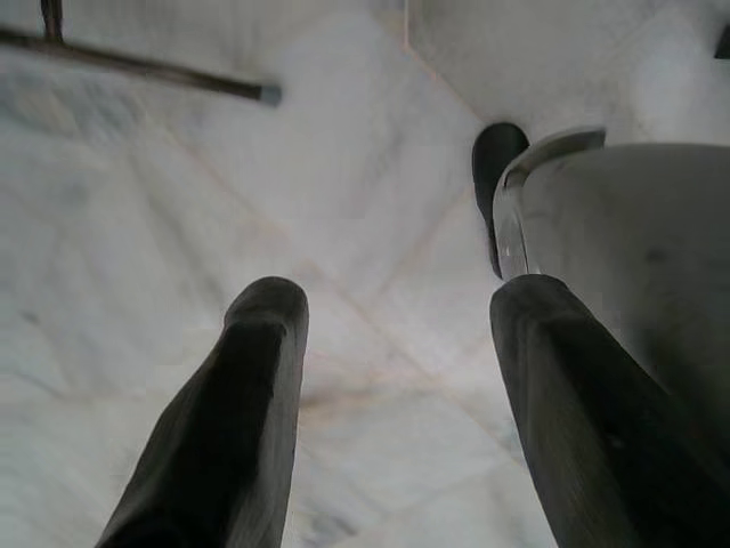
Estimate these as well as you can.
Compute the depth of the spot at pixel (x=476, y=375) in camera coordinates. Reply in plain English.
The scene depth at the spot at pixel (x=476, y=375) is 25.5 inches.
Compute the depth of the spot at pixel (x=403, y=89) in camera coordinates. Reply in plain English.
The scene depth at the spot at pixel (x=403, y=89) is 22.0 inches.
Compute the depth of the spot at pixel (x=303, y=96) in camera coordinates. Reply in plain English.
The scene depth at the spot at pixel (x=303, y=96) is 22.8 inches.
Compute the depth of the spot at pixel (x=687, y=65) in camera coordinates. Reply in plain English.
The scene depth at the spot at pixel (x=687, y=65) is 19.6 inches.
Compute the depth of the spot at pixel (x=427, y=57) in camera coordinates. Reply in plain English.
The scene depth at the spot at pixel (x=427, y=57) is 21.4 inches.
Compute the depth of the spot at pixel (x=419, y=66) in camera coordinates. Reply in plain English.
The scene depth at the spot at pixel (x=419, y=66) is 21.5 inches.
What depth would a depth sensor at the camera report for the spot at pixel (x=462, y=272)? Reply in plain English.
The spot at pixel (x=462, y=272) sits 24.0 inches from the camera.
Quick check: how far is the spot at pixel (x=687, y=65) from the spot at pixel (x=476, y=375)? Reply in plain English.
The distance of the spot at pixel (x=687, y=65) from the spot at pixel (x=476, y=375) is about 17.4 inches.
